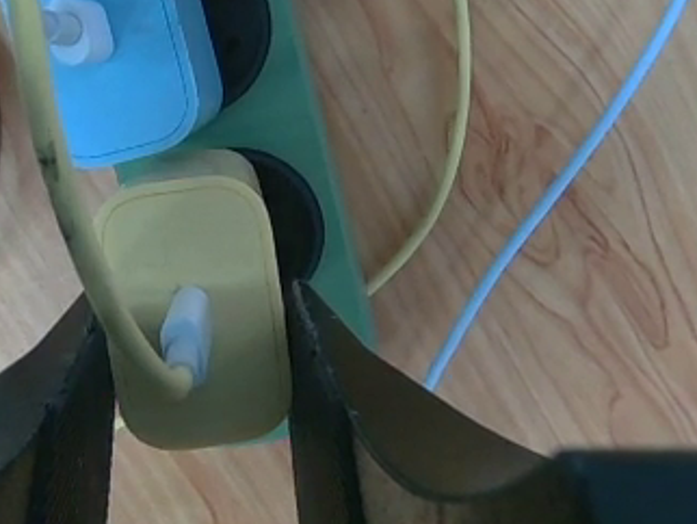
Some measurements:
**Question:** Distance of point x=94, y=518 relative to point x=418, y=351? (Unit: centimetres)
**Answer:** 13.6 centimetres.

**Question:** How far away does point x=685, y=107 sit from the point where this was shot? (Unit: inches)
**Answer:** 8.7 inches.

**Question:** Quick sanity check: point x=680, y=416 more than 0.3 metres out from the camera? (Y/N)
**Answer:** N.

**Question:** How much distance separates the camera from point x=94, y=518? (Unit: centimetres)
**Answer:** 9.8 centimetres.

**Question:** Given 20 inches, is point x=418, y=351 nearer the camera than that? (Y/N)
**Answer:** Y.

